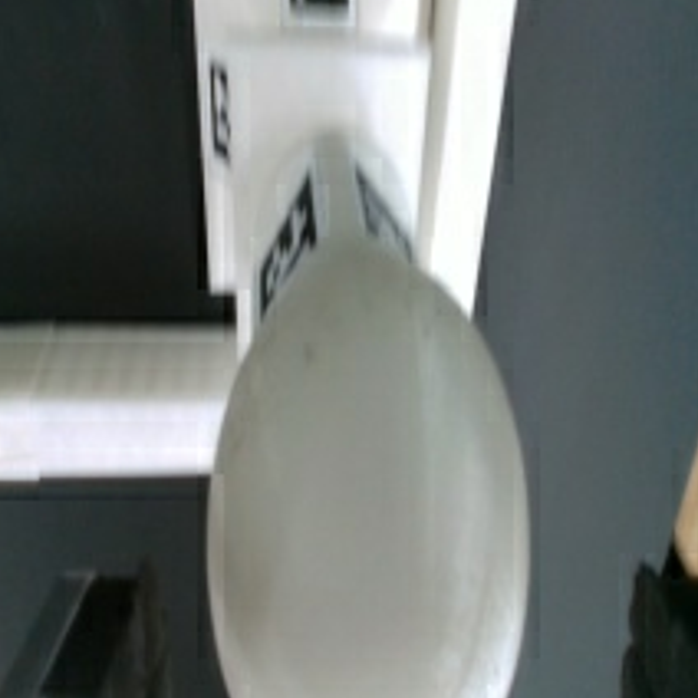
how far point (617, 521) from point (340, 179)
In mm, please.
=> ~259 millimeters
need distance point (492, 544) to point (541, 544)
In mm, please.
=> ~247 millimeters
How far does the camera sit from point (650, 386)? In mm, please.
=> ~280 millimeters
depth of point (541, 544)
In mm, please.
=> ~305 millimeters
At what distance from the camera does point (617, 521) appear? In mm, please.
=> ~309 millimeters
